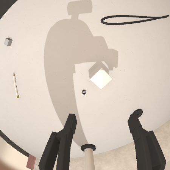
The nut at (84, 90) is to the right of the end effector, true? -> no
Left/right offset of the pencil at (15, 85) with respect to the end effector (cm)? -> 31 cm left
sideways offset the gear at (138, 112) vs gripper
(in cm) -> 17 cm right
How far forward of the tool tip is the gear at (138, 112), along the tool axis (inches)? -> 6 in
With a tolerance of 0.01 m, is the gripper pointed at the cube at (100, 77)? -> no
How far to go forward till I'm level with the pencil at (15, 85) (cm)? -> 10 cm
